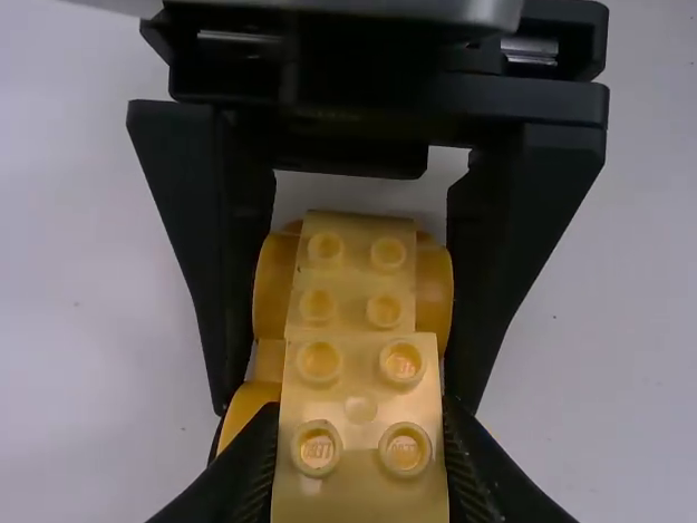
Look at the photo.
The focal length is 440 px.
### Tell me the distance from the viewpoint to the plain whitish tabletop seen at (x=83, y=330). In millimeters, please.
142

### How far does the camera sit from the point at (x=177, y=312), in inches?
5.7

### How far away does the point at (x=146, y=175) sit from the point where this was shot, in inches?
3.7

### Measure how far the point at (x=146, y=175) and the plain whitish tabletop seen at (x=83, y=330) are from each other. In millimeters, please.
77

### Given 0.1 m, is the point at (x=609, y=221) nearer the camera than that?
nope

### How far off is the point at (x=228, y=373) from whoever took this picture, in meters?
0.117

